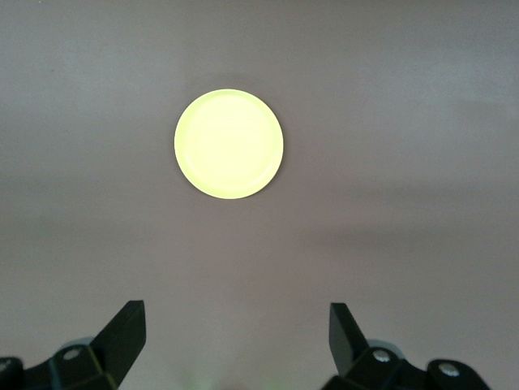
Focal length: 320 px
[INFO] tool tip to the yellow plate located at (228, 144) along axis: 0.396 metres
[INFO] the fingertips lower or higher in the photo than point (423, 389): higher
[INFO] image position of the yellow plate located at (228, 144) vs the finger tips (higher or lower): higher
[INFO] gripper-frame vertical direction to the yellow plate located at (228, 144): up
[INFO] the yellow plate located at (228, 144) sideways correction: 0.043 metres to the left
